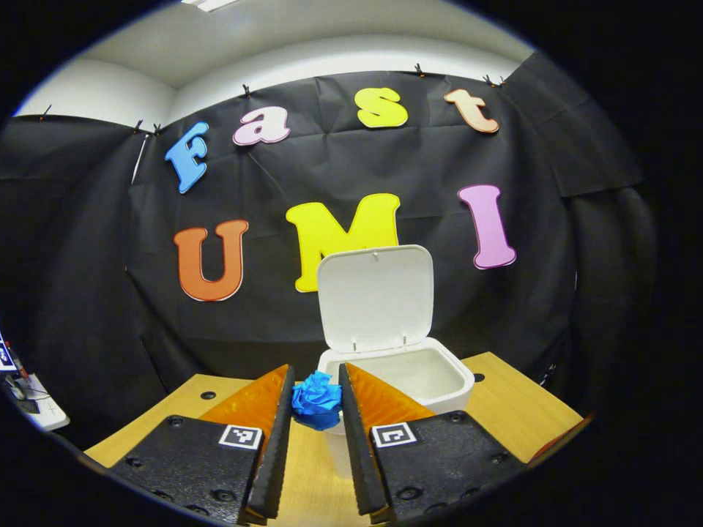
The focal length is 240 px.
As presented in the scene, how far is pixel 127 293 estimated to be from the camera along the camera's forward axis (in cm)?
57.4

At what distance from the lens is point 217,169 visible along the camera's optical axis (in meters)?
0.67

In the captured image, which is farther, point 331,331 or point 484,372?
point 484,372

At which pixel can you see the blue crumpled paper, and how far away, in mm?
[316,400], 101 mm

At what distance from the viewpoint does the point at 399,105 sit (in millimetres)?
702

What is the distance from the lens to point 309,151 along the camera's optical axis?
669 mm

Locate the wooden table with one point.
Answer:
[511, 409]

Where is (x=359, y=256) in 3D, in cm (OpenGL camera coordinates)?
(1.2, 1.1, -33.3)

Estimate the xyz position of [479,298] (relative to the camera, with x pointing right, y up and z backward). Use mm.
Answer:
(409, -121, -657)

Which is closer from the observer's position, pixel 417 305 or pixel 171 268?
pixel 417 305

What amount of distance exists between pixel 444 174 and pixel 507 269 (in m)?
0.40

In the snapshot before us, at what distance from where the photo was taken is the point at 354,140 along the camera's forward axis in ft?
2.23

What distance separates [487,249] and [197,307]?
948mm

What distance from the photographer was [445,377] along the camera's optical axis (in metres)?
0.28

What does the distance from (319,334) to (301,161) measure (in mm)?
601

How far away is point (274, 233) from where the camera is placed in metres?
0.66

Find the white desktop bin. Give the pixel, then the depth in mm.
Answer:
[461,380], 228 mm

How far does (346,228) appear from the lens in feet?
2.17

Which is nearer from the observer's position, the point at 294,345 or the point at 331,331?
the point at 331,331

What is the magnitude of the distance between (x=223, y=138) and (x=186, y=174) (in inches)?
8.36
